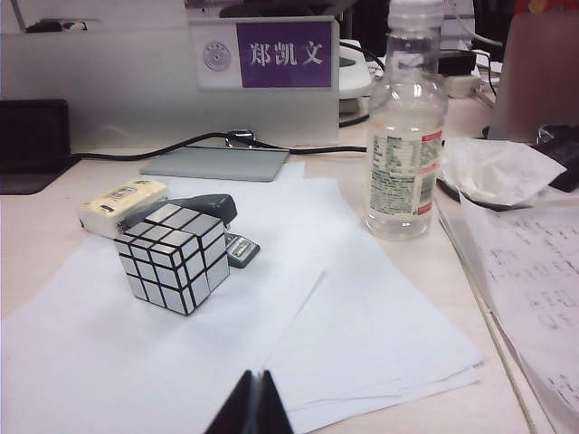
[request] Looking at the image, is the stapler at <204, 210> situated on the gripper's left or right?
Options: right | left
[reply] left
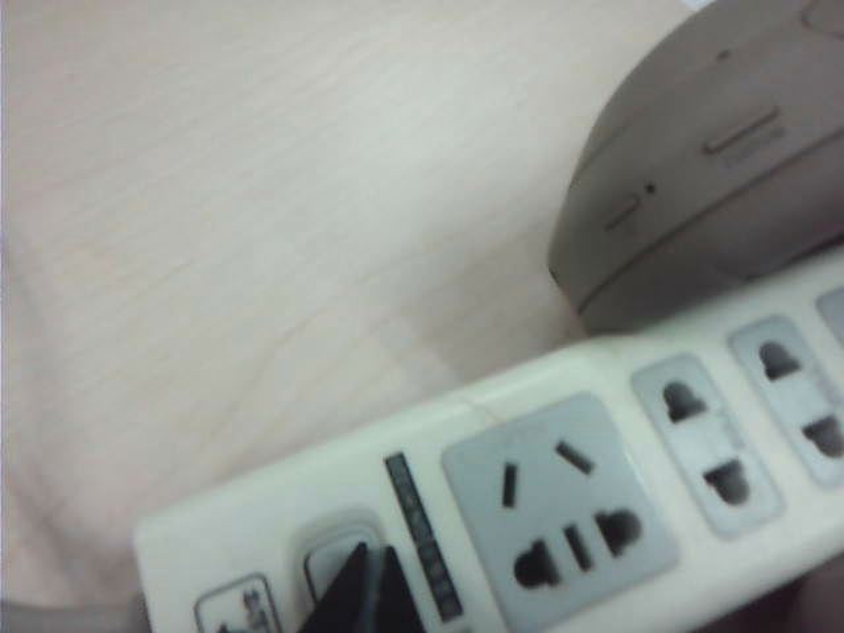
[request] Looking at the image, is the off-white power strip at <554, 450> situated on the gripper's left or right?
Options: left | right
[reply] right
